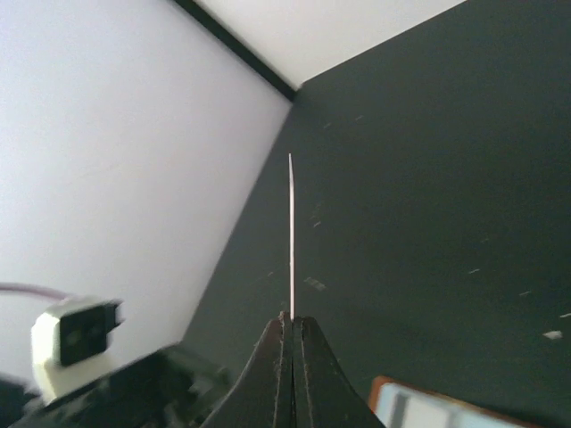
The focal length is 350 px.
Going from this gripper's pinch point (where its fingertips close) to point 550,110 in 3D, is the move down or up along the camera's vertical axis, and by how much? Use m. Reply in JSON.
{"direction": "up", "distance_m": 0.138}

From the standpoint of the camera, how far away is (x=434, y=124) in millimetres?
457

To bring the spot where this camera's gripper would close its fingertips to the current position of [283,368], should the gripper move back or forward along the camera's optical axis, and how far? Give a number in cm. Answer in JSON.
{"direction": "back", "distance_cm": 2.5}

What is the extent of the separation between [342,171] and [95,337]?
16.36 inches

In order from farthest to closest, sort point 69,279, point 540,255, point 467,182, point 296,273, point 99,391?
point 69,279 → point 296,273 → point 467,182 → point 540,255 → point 99,391

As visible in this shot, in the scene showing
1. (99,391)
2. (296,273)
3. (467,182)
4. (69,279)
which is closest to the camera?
(99,391)

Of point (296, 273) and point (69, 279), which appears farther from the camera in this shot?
point (69, 279)

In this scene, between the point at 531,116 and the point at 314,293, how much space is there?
1.055ft

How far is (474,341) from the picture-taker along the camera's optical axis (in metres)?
0.297

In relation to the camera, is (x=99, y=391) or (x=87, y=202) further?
(x=87, y=202)

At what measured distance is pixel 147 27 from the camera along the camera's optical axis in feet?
2.411

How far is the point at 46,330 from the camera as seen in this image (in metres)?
0.249

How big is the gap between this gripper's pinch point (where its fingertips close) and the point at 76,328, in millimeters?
230

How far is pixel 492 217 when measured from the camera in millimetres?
337

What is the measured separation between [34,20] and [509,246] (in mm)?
819

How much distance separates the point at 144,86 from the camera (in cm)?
73.1

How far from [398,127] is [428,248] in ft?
0.698

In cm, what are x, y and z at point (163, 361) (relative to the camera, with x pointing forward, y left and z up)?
(29.9, 10.2, -12.6)

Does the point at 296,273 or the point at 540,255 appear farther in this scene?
the point at 296,273

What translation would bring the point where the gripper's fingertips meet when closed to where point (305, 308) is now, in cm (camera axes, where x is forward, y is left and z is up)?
(38.0, -2.9, -9.3)

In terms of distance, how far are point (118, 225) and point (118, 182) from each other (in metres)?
0.086

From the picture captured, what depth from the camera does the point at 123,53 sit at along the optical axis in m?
0.707

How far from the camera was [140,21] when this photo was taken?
0.727 m

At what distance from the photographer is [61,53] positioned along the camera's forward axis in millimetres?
646

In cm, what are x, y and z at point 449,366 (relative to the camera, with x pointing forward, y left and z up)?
(30.3, -14.6, -13.3)

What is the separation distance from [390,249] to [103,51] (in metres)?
0.665

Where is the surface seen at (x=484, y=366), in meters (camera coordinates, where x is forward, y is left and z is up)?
(0.283, -0.165, -0.124)
